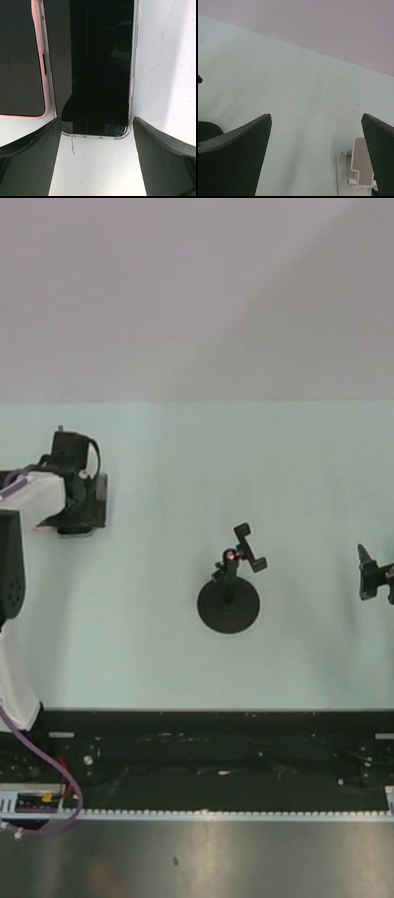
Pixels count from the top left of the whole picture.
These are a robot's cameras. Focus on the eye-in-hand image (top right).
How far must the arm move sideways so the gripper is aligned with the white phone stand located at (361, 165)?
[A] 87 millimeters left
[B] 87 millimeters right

[B] 87 millimeters right

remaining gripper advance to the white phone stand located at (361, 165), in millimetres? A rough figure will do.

14 millimeters

